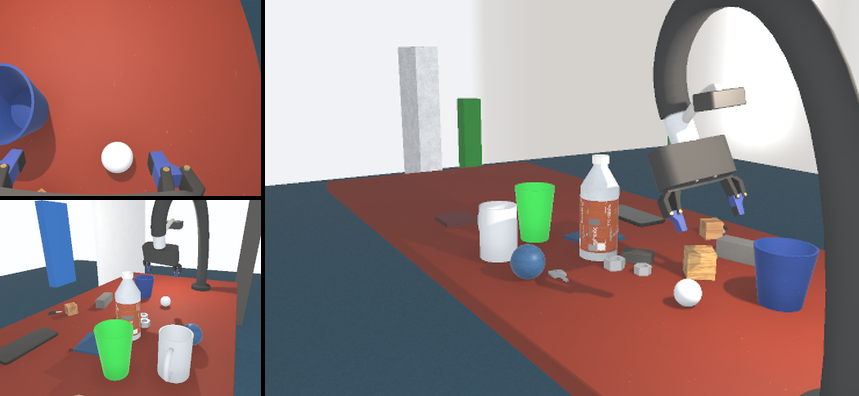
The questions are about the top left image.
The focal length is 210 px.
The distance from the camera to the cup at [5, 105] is 0.26 m.
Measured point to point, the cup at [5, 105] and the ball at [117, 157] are 0.17 m apart.
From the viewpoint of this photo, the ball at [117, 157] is 0.24 m away.
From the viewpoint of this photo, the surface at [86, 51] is 0.29 m away.
